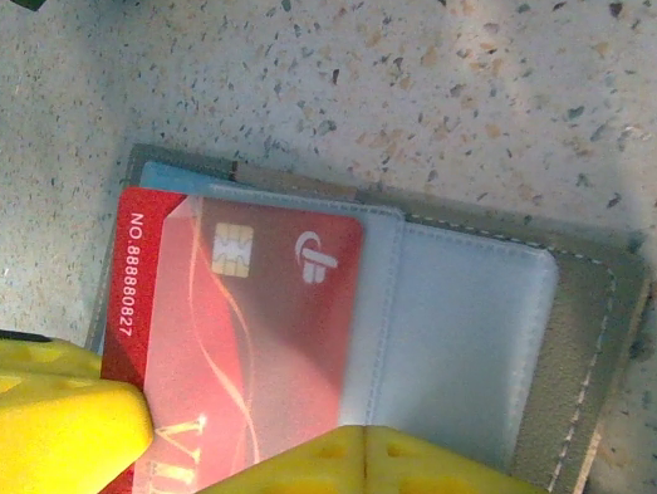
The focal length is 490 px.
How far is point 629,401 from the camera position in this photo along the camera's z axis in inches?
2.77

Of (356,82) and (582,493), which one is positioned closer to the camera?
(582,493)

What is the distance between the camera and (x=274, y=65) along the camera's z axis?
0.132 m

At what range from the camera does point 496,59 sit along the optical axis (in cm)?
9.0

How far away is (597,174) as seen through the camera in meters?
0.077

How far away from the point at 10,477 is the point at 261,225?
66 mm

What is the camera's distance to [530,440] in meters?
0.078

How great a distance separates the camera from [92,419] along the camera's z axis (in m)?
0.101

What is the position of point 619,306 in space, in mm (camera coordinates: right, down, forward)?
(45, 9, 73)

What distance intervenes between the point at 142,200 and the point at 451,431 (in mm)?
79

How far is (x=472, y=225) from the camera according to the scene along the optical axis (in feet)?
0.297

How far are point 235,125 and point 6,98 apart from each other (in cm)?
21.5

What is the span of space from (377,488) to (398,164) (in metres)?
0.063

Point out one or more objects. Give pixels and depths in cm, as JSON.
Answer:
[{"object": "red card", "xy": [239, 329], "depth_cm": 10.8}, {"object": "holder", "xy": [591, 341], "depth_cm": 7.4}]

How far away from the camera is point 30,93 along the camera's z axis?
25.9 cm

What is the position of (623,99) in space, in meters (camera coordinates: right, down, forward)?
(0.046, -0.023, 0.075)

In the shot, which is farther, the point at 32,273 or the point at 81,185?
the point at 32,273
